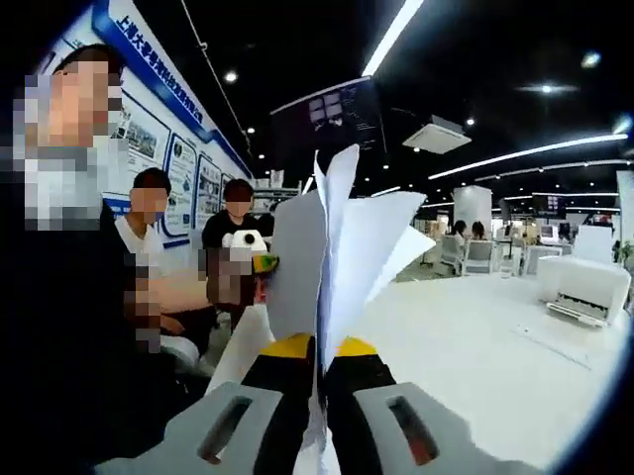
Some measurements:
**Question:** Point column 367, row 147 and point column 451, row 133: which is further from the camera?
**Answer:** That would be point column 451, row 133.

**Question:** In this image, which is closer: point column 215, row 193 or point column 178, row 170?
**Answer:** It's point column 178, row 170.

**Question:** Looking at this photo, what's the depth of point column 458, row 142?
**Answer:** The camera is 2.59 m from point column 458, row 142.

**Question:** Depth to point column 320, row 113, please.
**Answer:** About 0.82 m from the camera.

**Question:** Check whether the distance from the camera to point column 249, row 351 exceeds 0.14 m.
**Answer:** yes

